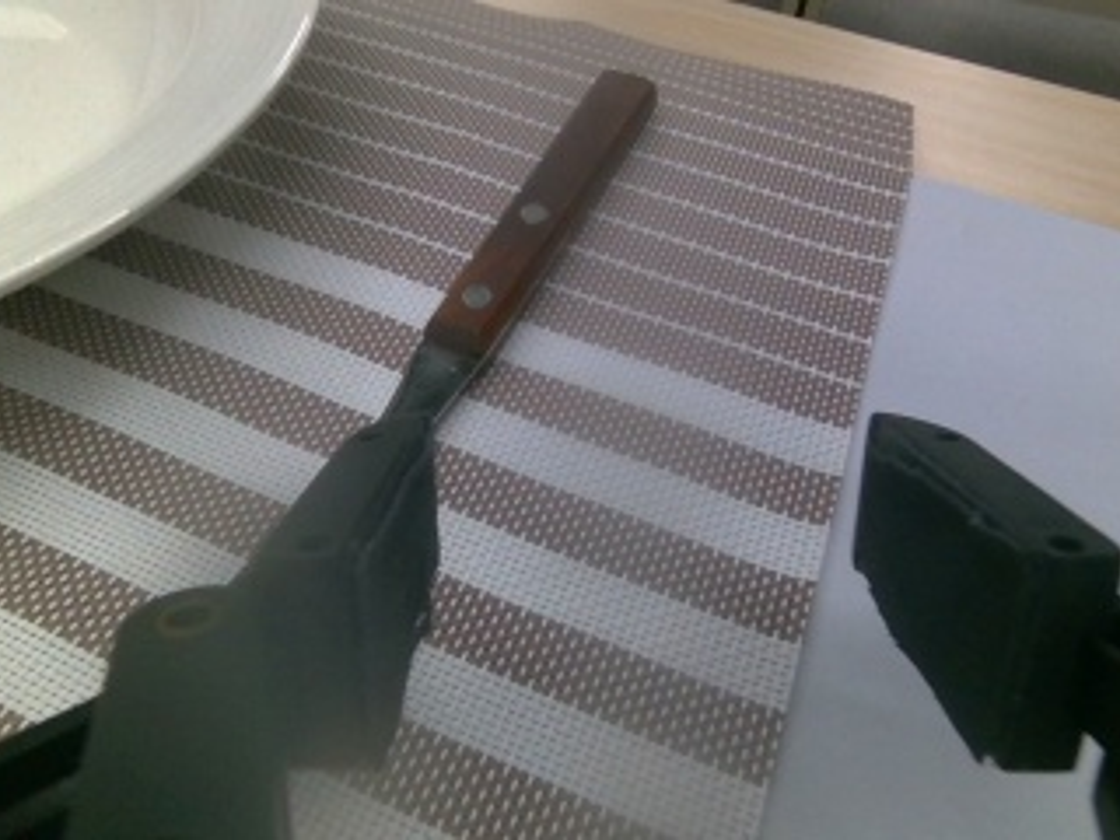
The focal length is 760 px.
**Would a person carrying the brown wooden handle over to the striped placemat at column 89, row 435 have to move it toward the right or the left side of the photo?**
Left.

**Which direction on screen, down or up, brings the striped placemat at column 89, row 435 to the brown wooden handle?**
Up.

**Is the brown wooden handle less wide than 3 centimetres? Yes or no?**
Yes.

